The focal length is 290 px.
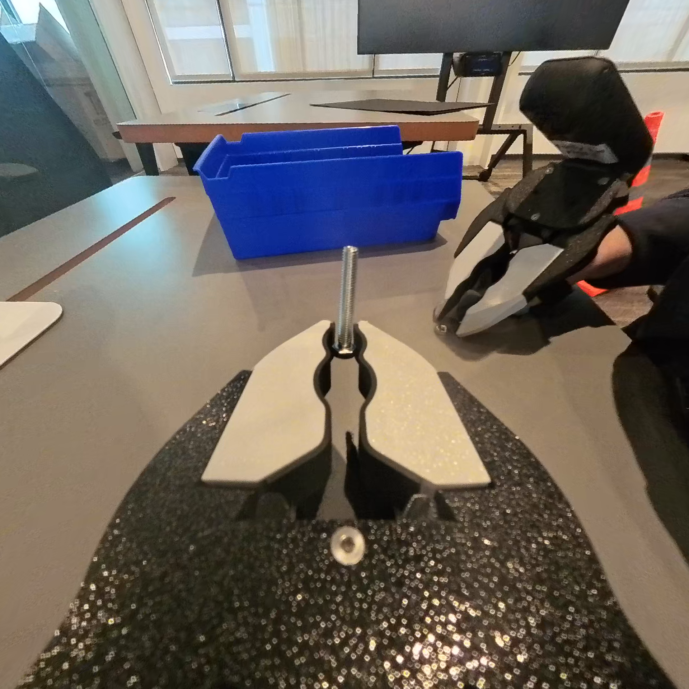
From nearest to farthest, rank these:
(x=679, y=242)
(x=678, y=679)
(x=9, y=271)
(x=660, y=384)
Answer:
(x=678, y=679), (x=660, y=384), (x=679, y=242), (x=9, y=271)

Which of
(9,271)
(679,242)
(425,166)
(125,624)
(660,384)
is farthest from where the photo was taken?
(9,271)

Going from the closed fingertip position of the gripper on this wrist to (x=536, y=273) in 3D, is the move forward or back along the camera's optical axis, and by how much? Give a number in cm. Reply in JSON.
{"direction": "forward", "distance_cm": 7.0}

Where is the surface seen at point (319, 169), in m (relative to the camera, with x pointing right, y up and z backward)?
(-0.025, 0.181, -0.298)

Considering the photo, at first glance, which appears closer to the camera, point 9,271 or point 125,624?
point 125,624

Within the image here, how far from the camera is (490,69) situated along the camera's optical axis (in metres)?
2.026

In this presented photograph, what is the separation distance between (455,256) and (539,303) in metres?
0.100

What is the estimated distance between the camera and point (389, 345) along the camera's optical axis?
109mm

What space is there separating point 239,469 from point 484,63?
295.3 centimetres

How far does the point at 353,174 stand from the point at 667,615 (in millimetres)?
371

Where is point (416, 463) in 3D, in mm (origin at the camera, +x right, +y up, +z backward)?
(17, -28, -67)

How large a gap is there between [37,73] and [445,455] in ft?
14.213

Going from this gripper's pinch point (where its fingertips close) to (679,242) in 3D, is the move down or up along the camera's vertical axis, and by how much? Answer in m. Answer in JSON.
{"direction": "up", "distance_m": 0.074}

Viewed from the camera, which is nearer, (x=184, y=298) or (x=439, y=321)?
(x=439, y=321)

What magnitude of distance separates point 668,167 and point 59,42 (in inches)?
237.39

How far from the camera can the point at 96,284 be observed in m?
0.325

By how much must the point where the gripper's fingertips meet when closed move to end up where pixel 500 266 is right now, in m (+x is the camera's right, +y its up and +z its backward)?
(0.140, 0.061, -0.115)

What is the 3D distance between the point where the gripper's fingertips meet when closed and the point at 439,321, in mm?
152

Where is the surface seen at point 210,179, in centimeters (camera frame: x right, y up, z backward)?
(-13.3, 16.4, -28.7)

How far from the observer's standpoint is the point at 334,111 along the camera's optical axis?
2.450ft

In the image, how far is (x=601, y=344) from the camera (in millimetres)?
240

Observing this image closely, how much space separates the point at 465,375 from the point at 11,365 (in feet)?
1.194

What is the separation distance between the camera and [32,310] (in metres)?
0.285

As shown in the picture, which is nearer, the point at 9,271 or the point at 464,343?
the point at 464,343

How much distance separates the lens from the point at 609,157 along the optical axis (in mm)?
194

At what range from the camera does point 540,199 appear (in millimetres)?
226

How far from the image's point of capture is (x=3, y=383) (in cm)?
22.2
